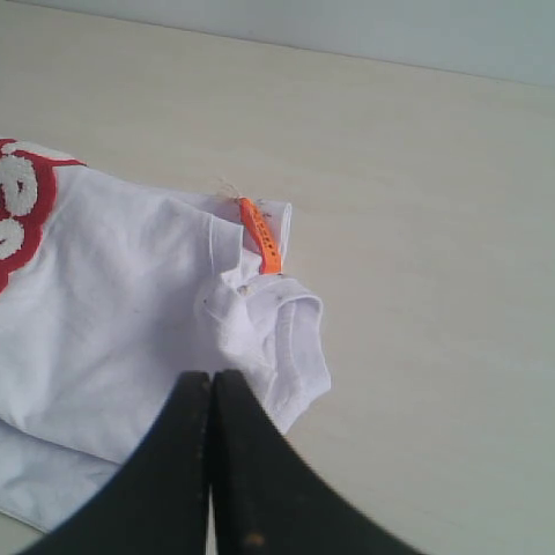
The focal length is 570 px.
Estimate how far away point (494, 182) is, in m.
0.42
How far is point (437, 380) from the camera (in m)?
0.32
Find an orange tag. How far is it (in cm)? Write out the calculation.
Position in the image: (251, 216)
Opposite edges: (246, 198), (273, 272)
Span in the image = sqrt((273 - 246)^2 + (272 - 198)^2) = 79 px
True span ≈ 5.1 cm
Depth = focal length * true span / span in the image = 570 * 5.1 / 79 = 36.8 cm
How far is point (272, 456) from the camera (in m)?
0.08
